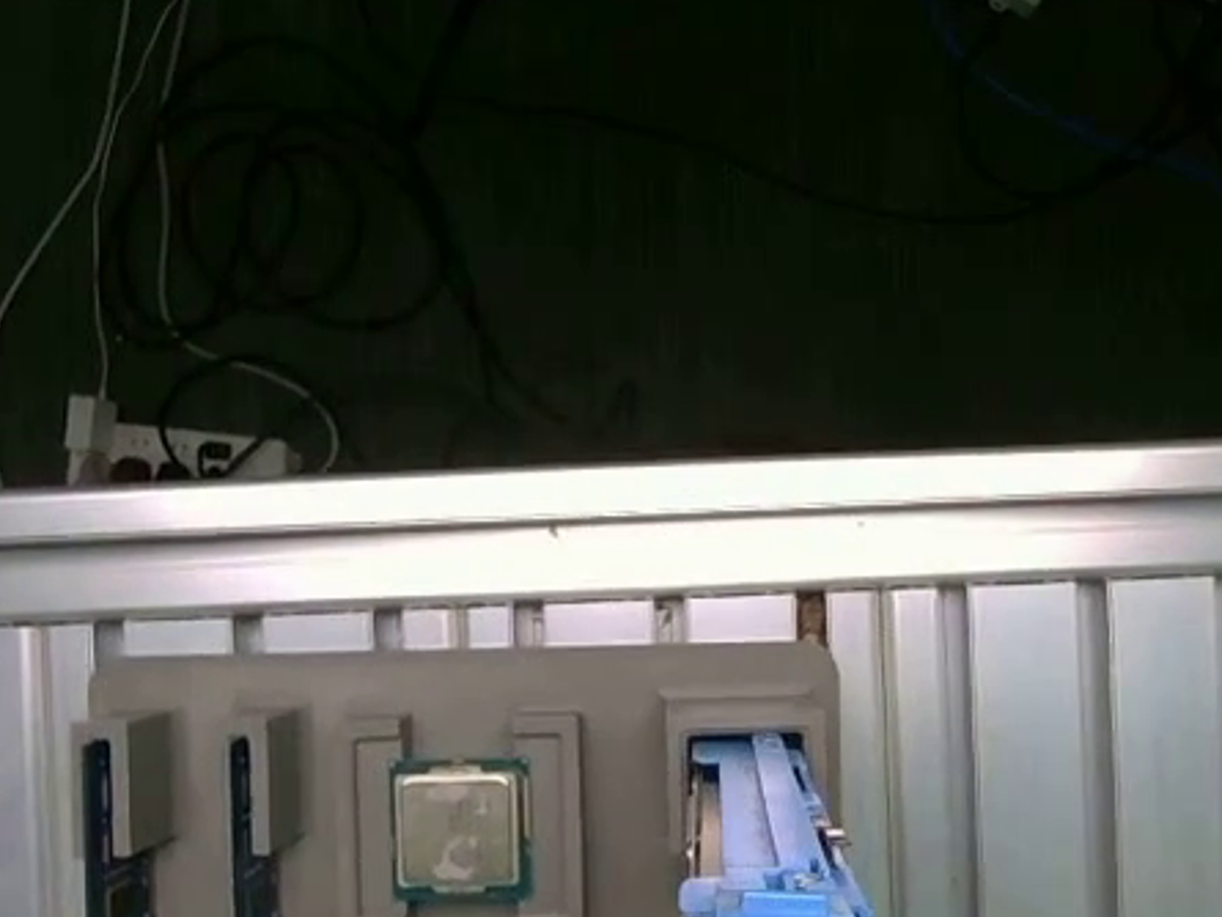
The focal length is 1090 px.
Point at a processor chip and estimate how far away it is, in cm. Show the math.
Location: (454, 808)
Edges: (459, 761), (459, 896)
Apparent size = 896 − 761 = 135 px
Actual size ≈ 3.6 cm
Depth = focal length × actual size ÷ apparent size = 1090 × 3.6 ÷ 135 = 29.1 cm
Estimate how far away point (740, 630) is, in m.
0.310
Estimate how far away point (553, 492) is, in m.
0.309
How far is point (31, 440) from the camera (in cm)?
114.1
